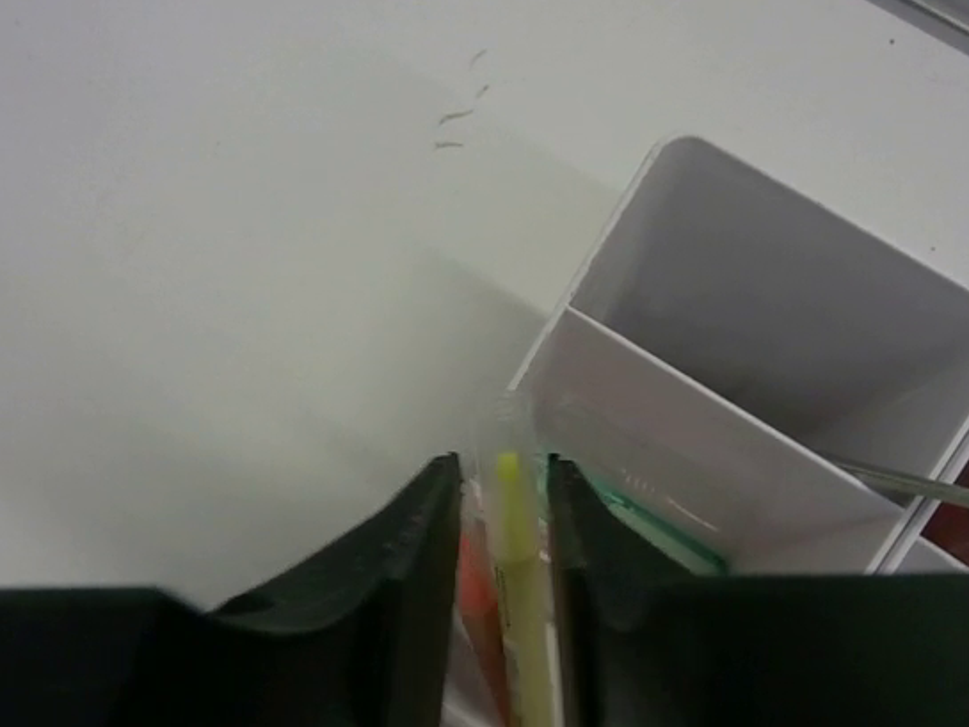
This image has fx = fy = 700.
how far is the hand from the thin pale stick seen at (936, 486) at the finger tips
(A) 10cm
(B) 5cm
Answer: (A) 10cm
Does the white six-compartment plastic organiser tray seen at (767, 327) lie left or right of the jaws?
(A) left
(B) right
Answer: (B) right
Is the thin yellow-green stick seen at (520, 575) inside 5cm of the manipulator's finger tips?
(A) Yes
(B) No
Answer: (A) Yes
